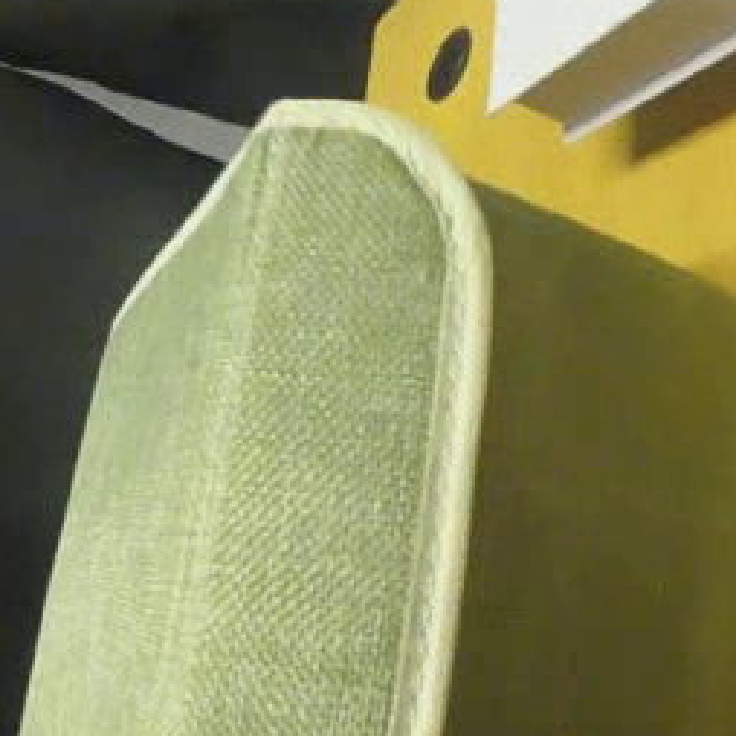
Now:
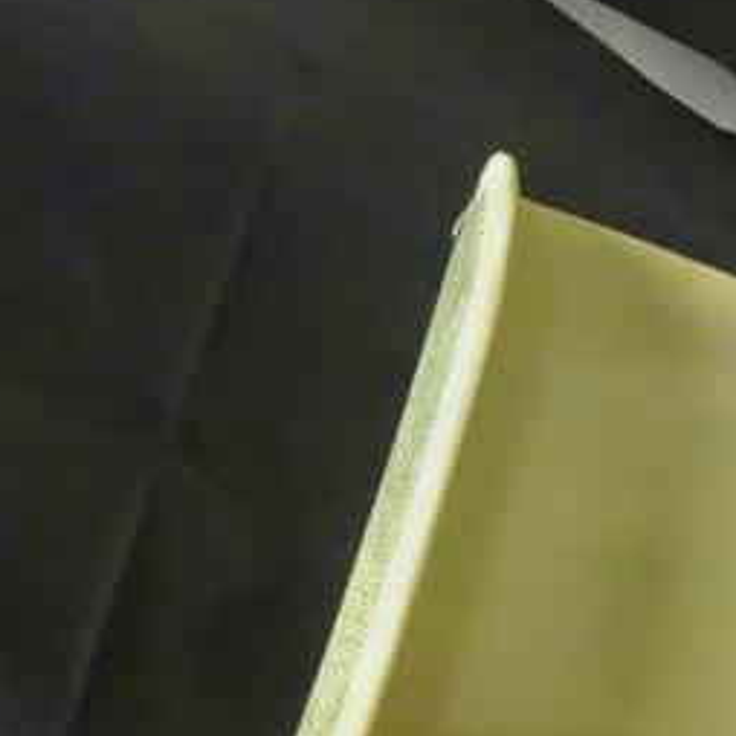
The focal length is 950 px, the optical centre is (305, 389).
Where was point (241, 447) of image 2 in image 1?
out of view
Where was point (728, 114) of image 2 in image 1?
hidden
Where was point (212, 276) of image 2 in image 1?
out of view
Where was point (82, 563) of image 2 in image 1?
out of view
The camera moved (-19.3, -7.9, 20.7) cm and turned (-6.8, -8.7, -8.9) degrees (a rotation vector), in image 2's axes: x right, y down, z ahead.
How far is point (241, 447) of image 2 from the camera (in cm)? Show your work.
In image 1: out of view, so can't triangulate
Depth ≈ 67.7 cm
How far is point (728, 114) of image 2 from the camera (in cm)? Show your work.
In image 1: hidden, so can't triangulate
Depth ≈ 79.2 cm
